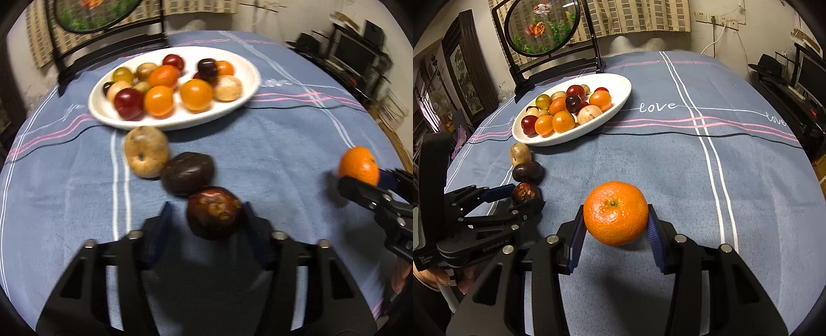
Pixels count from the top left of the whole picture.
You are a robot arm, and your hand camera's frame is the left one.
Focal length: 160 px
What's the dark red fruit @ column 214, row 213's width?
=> Around 0.037 m across.
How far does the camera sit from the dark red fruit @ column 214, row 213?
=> Estimated at 0.103 m.
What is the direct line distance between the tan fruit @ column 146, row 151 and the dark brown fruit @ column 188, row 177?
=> Close to 0.041 m.
